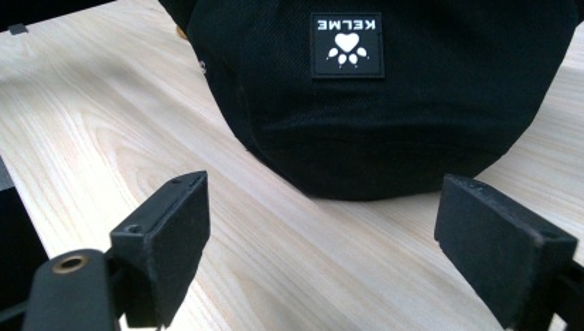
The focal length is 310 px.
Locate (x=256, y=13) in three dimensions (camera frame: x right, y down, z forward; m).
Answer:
(-0.016, -0.067, 0.135)

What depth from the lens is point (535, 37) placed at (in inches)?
5.34

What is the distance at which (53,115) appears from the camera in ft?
0.962

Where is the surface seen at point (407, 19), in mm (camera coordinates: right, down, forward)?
(50, -63, 132)

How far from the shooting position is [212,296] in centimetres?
15.2

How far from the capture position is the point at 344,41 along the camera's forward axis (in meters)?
0.132

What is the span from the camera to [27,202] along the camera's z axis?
212 mm

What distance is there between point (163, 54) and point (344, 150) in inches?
12.19

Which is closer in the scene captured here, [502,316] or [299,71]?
[502,316]

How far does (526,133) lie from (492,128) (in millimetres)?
100

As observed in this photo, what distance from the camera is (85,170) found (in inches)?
9.09

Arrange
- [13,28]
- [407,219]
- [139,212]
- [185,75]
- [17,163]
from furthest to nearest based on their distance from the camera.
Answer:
[13,28] > [185,75] > [17,163] > [407,219] > [139,212]

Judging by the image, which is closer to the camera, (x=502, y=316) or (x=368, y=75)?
(x=502, y=316)

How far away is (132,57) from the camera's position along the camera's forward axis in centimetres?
37.1

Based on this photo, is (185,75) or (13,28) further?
(13,28)

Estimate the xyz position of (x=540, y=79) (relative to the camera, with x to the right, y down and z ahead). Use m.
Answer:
(0.115, -0.040, 0.141)

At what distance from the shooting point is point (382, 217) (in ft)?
0.568

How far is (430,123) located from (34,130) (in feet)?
1.076

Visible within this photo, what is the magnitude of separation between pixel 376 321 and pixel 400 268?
1.16 inches

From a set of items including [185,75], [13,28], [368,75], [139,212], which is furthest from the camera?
[13,28]

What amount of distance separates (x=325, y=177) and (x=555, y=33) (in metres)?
0.123

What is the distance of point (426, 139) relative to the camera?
14.1 cm

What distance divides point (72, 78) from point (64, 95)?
0.129 ft
